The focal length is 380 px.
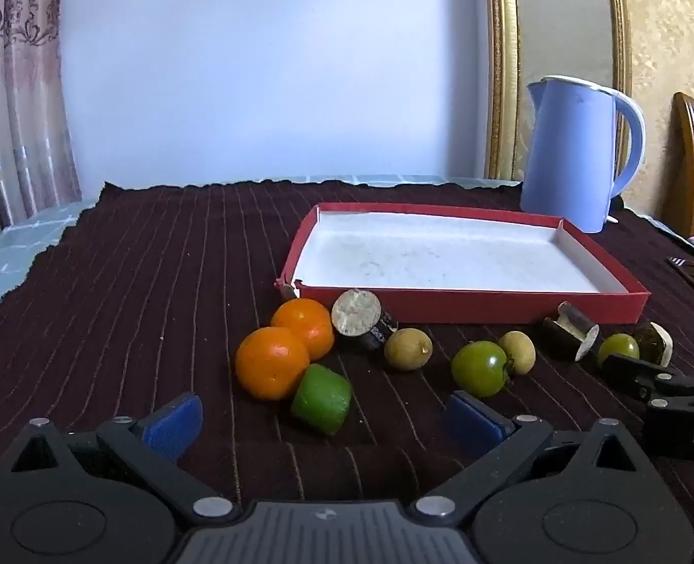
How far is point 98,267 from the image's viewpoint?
37.4 cm

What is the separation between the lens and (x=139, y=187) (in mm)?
1005

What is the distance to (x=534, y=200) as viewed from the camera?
1.780 feet

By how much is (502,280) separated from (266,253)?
0.246 m

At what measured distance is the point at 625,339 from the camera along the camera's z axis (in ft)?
0.710

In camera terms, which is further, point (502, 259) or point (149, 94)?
point (149, 94)

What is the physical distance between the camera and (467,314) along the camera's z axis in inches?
10.92

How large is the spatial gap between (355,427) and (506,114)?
2.752 feet

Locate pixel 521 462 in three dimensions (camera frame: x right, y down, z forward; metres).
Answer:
(0.039, 0.039, 0.071)

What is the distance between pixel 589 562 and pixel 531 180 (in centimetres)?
60.5

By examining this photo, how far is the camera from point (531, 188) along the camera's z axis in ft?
1.794

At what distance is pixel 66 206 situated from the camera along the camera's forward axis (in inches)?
26.45

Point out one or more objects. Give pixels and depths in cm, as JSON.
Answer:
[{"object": "lilac electric kettle", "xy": [574, 154], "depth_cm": 47.2}, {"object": "shallow red tray", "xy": [460, 303], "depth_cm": 27.1}]

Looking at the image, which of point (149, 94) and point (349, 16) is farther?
point (149, 94)

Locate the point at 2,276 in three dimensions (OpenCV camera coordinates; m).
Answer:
(-0.478, -0.017, 0.367)

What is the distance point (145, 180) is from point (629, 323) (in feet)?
3.858

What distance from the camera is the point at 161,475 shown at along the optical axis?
6.4 cm

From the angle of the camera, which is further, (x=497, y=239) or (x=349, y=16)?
(x=349, y=16)
